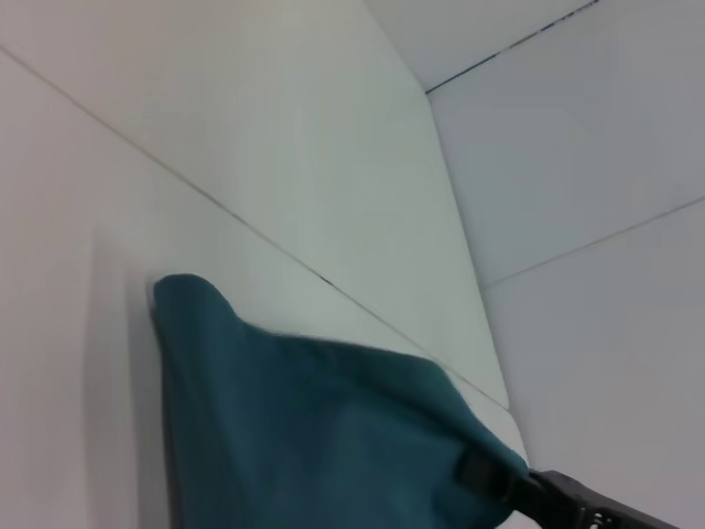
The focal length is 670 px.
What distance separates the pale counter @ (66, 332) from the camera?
27.3 centimeters

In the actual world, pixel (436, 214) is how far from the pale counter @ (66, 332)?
68.6 centimeters

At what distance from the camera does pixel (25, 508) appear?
22.9 centimeters

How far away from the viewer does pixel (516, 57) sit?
106.8 centimeters

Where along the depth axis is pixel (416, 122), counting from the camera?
100.7 centimeters

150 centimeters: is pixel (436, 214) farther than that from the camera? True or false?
False

